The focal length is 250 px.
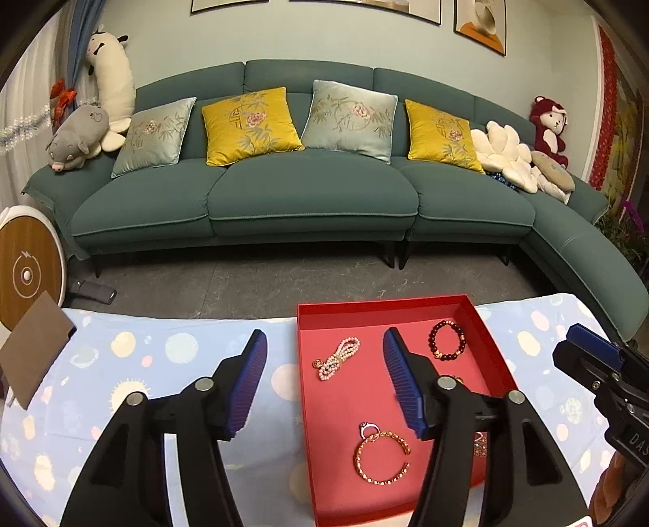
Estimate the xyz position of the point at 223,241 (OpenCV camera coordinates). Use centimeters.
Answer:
(-35.8, -10.9, 82.1)

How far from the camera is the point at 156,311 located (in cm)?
79.0

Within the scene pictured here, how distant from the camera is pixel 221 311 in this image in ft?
2.72

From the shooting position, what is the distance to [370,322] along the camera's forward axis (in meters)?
0.33

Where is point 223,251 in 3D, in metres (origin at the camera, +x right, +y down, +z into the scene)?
(-0.472, -0.099, 1.087)

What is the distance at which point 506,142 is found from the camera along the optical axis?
43.04 inches

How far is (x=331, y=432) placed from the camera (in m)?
0.22

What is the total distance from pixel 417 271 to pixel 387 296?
0.23 meters

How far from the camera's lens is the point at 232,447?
19.6 centimetres

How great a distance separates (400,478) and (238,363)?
219 mm

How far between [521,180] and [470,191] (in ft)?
1.59

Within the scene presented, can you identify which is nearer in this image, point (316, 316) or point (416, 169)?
point (316, 316)

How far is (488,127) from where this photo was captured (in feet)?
3.66

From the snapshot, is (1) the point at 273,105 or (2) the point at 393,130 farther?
(2) the point at 393,130

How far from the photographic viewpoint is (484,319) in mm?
344

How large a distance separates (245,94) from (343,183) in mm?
853

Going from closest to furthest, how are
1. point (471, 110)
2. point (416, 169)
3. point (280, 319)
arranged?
point (280, 319) < point (416, 169) < point (471, 110)

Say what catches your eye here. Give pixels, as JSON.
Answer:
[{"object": "dark beaded bracelet", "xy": [447, 339]}, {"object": "pink pearl strand", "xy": [339, 358]}]
